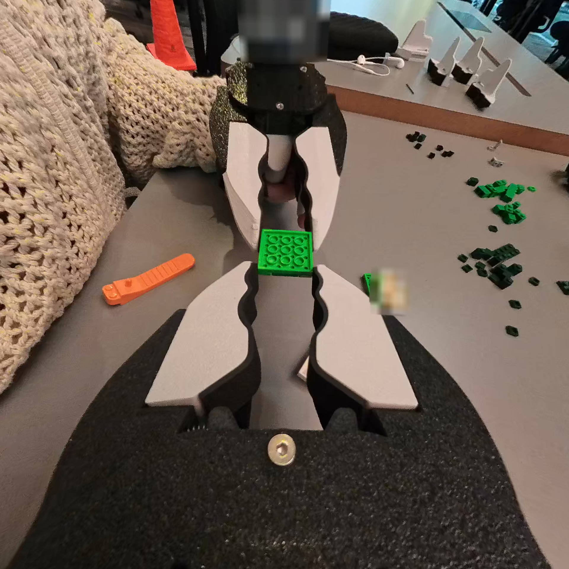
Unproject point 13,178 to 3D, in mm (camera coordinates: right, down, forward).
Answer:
(-142, -56, 125)

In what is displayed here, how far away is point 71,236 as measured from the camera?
6.52 inches

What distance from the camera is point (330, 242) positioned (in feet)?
0.83

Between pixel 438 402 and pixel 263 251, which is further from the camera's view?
pixel 263 251

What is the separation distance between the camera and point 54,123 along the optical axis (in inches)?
6.02

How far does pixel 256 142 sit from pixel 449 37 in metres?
0.91

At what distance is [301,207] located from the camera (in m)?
0.20

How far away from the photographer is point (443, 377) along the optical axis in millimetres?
68

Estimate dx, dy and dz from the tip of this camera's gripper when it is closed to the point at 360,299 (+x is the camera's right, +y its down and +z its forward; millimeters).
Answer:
(31, 16, -44)

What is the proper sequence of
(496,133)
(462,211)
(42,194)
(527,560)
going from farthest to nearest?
(496,133) → (462,211) → (42,194) → (527,560)

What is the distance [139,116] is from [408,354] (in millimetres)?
307

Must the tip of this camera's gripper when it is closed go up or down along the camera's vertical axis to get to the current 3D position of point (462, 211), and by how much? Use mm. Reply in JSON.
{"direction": "up", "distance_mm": 85}

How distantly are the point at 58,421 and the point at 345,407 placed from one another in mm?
184

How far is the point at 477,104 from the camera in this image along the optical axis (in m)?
0.42

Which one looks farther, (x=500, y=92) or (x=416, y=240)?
(x=500, y=92)

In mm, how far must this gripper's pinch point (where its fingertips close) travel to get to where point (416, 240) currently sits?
199

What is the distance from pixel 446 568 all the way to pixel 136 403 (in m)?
0.07

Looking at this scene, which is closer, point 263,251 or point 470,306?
point 263,251

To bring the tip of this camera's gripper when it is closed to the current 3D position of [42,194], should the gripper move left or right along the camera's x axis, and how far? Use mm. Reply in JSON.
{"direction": "left", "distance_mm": 142}

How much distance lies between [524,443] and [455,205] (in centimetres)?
26.4

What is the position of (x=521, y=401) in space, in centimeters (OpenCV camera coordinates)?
(18.7, 9.2, 18.8)

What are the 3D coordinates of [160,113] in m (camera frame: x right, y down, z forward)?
(-0.122, -0.168, 0.235)

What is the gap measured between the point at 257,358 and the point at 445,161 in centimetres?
43.8

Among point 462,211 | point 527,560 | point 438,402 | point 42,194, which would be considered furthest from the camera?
point 462,211

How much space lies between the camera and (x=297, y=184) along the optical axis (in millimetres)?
198

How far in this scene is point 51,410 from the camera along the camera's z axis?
150 mm

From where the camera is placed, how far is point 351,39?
438 mm
